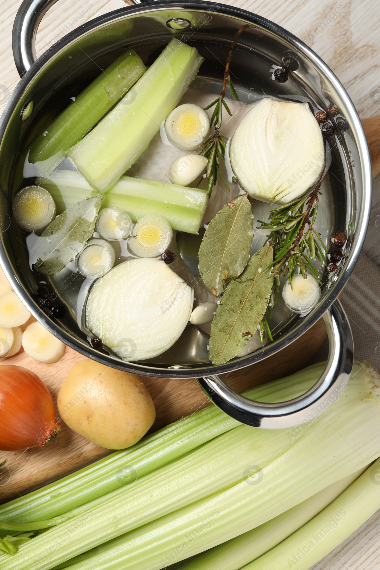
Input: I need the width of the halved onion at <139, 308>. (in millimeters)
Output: Looks like 66 millimeters.
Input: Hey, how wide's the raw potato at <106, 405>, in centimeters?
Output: 5.0 centimeters or so.
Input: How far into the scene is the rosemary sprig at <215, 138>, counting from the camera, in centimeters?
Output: Depth: 33.7 centimeters.
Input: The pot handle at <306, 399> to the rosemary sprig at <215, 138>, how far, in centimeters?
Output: Best guess: 17.0 centimeters.
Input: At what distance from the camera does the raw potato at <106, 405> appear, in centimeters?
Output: Roughly 35.9 centimeters.
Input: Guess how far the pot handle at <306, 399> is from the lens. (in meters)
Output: 0.345 meters.
